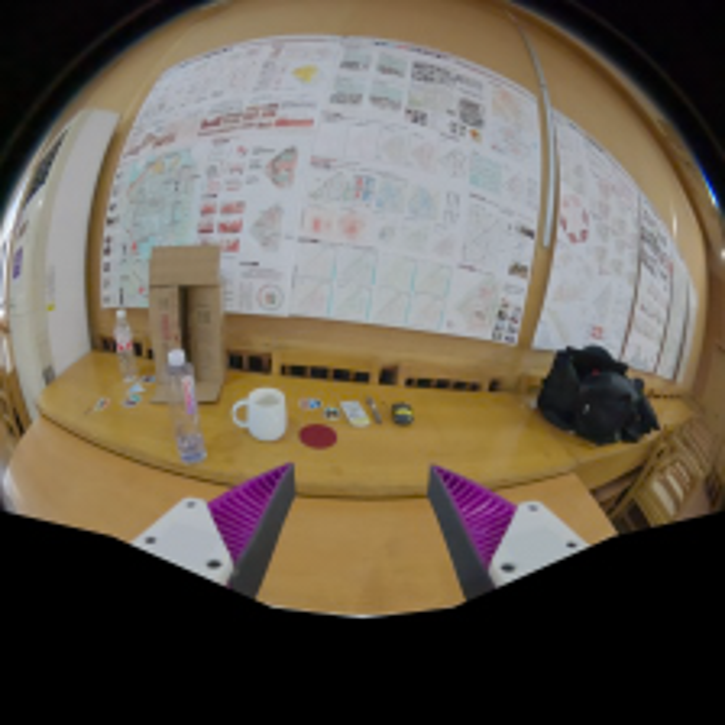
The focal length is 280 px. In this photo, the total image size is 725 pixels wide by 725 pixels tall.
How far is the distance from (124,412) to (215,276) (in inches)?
17.68

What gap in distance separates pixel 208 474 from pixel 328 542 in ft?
0.890

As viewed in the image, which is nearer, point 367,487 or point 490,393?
point 367,487

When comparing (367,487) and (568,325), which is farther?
(568,325)

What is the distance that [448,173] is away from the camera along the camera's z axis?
723 millimetres

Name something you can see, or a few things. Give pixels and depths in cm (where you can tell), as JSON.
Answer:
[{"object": "wooden table", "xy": [390, 454], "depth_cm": 62.4}, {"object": "wall", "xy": [357, 163], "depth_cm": 70.1}, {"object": "white mug", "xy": [263, 412], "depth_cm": 55.5}, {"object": "clear plastic water bottle", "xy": [186, 415]}, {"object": "black bag", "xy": [597, 393], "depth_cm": 64.4}, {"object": "cardboard box", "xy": [186, 315], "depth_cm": 68.9}]

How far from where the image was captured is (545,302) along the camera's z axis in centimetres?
92.0

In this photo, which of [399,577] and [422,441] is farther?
[422,441]

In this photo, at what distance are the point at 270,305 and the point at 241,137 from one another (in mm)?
595

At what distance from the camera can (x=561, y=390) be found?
77.5cm

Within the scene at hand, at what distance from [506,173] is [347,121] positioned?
563 mm

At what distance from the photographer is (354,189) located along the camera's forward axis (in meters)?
0.733

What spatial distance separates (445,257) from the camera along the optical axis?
0.834 meters

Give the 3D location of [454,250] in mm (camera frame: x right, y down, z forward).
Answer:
(295, -354, 828)

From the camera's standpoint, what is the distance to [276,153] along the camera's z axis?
65.9 centimetres

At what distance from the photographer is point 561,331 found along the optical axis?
984 mm

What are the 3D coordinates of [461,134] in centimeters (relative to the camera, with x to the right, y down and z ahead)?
(32.9, -76.0, 66.6)

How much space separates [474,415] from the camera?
83.3 cm
